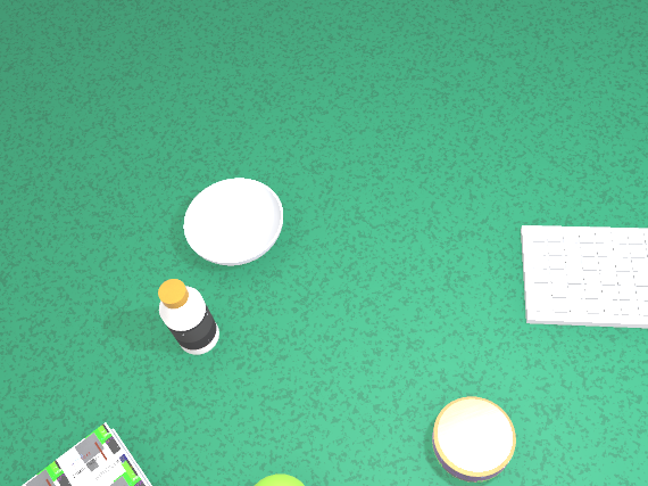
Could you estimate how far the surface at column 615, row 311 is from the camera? 78 centimetres.
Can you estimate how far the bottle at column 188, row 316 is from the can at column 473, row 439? Roughly 33 centimetres.
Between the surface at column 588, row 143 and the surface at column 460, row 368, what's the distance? It comes to 37 centimetres.
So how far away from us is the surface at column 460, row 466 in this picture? Roughly 69 centimetres.
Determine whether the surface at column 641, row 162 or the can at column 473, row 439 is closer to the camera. That's the can at column 473, row 439.
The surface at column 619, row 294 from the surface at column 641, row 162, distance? I get 21 centimetres.
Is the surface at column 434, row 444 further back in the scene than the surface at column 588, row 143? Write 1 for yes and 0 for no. 0
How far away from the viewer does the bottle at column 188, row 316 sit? Roughly 74 centimetres.
